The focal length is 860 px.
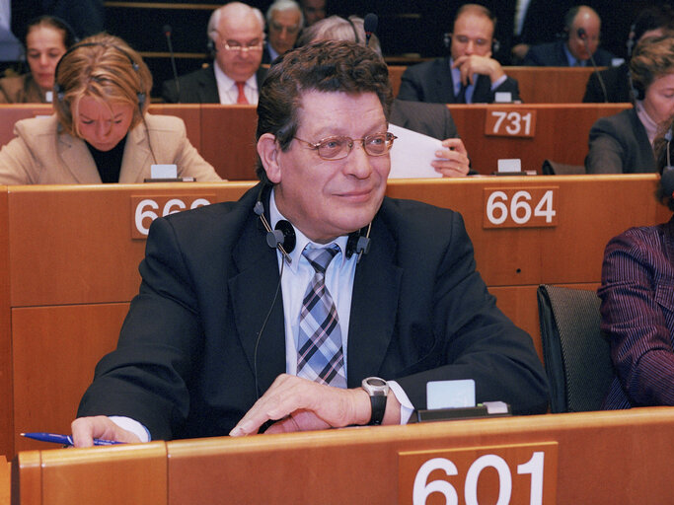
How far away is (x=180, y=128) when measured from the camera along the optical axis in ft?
10.1

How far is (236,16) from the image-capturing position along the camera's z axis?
4.57 meters

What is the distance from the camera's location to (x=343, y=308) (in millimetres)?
1561

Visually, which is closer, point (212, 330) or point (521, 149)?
point (212, 330)

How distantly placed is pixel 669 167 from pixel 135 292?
4.08ft

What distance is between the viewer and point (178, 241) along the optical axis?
1.51 meters

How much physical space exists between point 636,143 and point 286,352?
7.57ft

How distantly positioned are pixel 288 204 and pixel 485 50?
12.1 feet

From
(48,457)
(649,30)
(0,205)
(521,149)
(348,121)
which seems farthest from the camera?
(649,30)

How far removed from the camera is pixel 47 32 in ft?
14.9

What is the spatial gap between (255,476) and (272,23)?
18.0 ft

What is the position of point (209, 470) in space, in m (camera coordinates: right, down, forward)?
(-0.11, 0.18, 0.72)

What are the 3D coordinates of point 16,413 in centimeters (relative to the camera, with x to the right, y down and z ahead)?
(-74, 37, 199)

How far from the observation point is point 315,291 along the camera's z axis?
1.54 metres

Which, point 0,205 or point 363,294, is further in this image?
point 0,205

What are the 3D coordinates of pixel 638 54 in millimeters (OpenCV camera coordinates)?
(1251, -820, 3563)

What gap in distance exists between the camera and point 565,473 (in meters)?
0.79

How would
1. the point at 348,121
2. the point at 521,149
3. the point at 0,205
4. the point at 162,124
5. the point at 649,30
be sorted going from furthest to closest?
the point at 649,30 → the point at 521,149 → the point at 162,124 → the point at 0,205 → the point at 348,121

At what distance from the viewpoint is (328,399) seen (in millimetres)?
1236

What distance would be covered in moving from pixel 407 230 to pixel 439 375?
33 cm

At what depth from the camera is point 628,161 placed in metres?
3.35

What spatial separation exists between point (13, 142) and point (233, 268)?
1560 millimetres

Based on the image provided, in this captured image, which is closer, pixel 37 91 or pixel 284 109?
pixel 284 109
